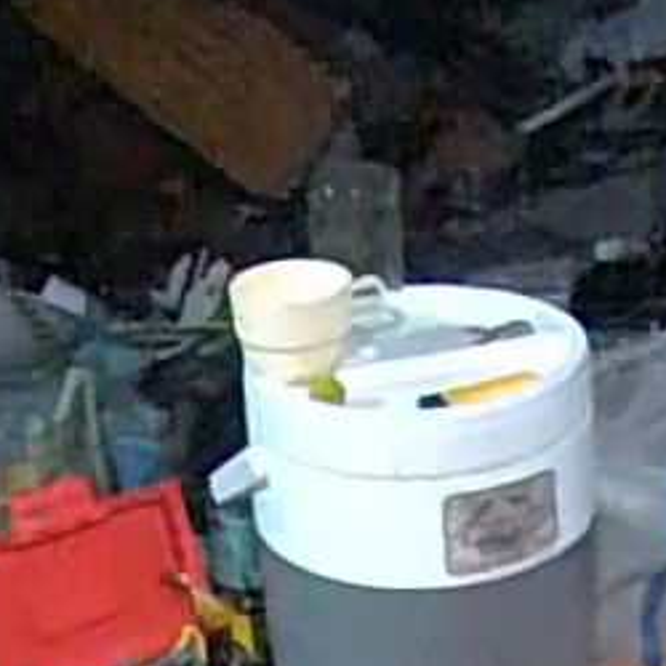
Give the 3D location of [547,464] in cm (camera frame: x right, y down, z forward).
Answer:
(13.3, 8.2, 96.7)

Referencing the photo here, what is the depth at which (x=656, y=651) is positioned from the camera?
159.9 cm

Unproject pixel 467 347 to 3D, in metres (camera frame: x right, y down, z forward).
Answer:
(0.089, 0.010, 1.030)

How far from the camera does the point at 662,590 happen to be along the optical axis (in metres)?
1.557

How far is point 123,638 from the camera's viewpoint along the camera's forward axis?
3.726 ft

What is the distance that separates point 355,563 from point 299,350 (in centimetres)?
14.4

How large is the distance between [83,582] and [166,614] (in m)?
0.067

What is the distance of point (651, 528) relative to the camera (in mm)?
1518

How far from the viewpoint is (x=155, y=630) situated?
45.07 inches

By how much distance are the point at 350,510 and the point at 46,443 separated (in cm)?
29.0

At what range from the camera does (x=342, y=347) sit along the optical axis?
1.020 metres

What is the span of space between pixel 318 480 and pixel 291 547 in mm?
65

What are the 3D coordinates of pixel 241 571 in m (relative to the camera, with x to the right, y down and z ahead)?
(-0.071, 0.186, 1.194)

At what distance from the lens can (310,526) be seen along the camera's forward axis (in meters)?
0.998

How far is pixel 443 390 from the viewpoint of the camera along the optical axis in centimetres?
97.8

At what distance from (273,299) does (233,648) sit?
34.1 cm

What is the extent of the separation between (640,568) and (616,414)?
0.233 meters

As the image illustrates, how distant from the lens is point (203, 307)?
2.558 m
